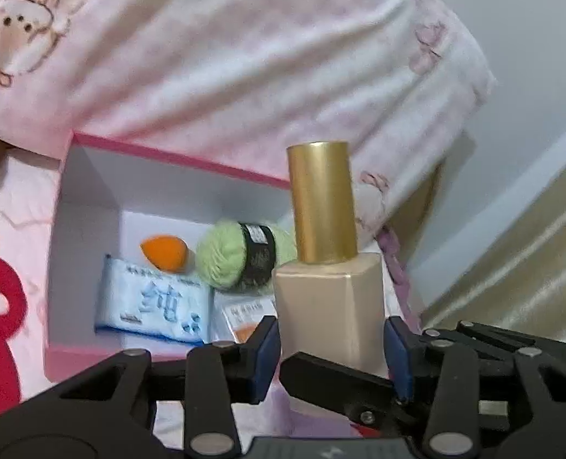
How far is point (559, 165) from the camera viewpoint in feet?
2.64

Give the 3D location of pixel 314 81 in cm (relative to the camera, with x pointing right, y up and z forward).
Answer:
(3.1, 16.1, 42.1)

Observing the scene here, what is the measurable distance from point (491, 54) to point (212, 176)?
574 mm

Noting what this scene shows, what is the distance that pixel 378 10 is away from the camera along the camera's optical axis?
39.7 cm

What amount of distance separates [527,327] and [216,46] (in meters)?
0.74

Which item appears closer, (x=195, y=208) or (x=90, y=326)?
(x=90, y=326)

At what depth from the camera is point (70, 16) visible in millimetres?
293

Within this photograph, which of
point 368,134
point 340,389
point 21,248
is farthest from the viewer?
point 368,134

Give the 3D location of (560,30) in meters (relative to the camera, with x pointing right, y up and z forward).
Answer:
(0.529, 0.404, 0.589)

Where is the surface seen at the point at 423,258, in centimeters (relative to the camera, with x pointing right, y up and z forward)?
(39.6, -8.0, 110.0)

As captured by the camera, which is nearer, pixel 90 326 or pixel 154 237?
pixel 90 326

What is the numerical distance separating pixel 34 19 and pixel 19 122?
0.329 ft

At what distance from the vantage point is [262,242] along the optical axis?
41.1 cm

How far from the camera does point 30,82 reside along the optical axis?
303 mm

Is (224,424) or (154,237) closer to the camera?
(224,424)

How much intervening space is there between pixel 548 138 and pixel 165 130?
2.846 feet

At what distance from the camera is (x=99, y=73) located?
342 mm

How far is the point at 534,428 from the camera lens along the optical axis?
0.06m

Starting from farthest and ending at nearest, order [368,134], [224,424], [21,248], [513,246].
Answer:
[513,246] → [368,134] → [21,248] → [224,424]

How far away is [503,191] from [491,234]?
117 mm

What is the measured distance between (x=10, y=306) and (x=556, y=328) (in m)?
0.85

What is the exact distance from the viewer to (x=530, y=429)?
0.06 metres

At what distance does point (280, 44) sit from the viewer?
39.0 centimetres
